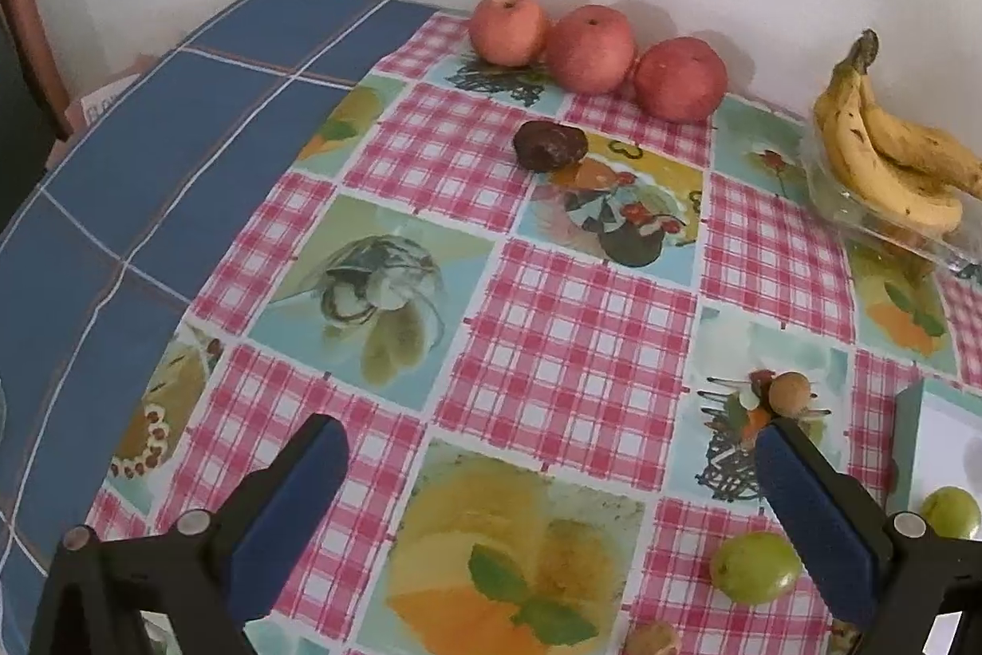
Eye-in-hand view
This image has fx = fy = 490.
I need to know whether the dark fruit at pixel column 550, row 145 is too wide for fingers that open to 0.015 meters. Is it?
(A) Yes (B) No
A
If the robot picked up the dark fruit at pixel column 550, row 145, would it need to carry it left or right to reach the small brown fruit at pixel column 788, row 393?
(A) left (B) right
B
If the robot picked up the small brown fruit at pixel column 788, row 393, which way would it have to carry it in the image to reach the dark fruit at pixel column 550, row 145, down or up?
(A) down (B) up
B
